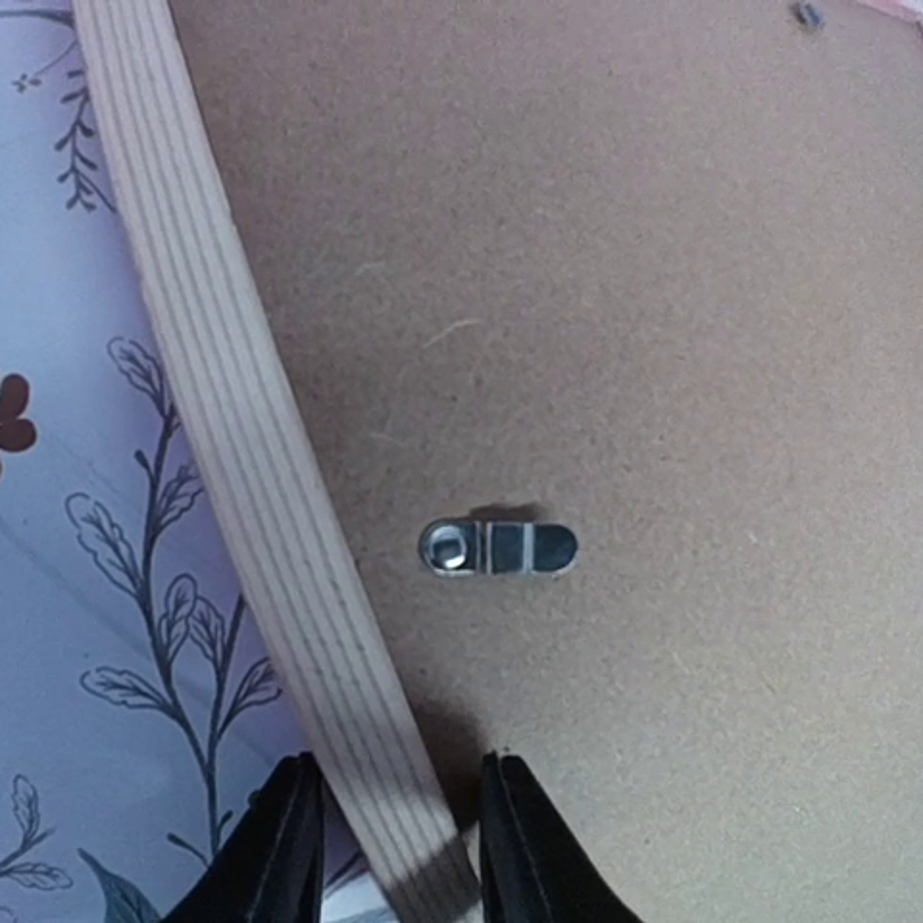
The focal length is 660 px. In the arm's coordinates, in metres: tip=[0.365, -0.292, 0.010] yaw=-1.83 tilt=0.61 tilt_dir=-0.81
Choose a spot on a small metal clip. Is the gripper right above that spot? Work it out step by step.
Small metal clip: pixel (454, 547)
Where the gripper would land: (395, 777)
Gap right in the picture ≈ 0.012 m
Gap up in the picture ≈ 0.037 m
Picture right, in the arm's axes = (cos(yaw), sin(yaw)) = (cos(-1.83), sin(-1.83)) = (-0.256, -0.967)
Picture up, in the arm's axes = (-sin(yaw), cos(yaw)) = (0.967, -0.256)
Move = gap right · picture right + gap up · picture up = 0.012 · (-0.256, -0.967) + 0.037 · (0.967, -0.256) = (0.033, -0.021) m
Goal = tip + move = (0.365, -0.292) + (0.033, -0.021) = (0.398, -0.313) m
Distance to move = √(0.033² + (-0.021)²) = 0.039 m
Lined up (within 0.02 m)? 0.039 ≥ 0.02, so no
